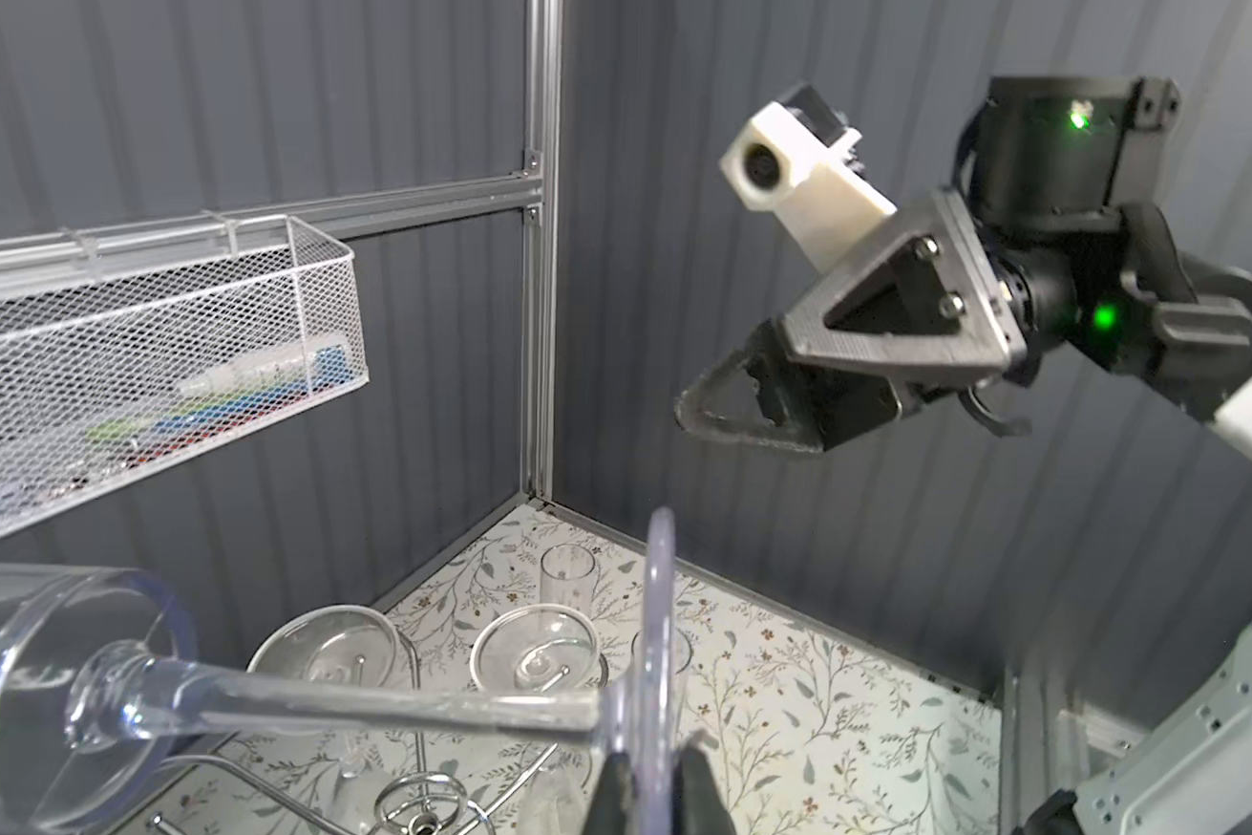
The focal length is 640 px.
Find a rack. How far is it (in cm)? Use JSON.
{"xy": [87, 357], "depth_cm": 39.3}
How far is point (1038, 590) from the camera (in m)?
0.760
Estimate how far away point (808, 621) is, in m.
0.861
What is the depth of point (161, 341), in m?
0.430
